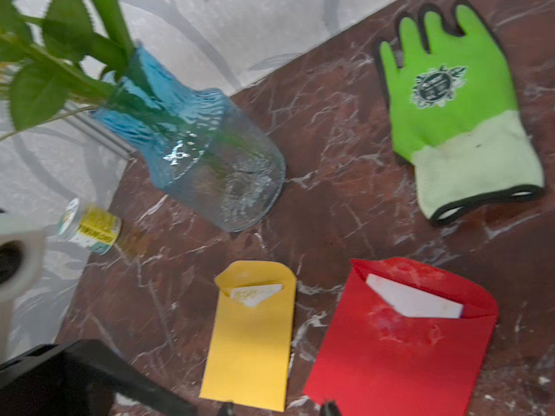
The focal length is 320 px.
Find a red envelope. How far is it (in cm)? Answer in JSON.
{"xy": [399, 369], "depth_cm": 22.9}
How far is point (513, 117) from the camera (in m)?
0.239
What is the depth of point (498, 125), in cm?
24.5
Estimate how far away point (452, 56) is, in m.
0.291
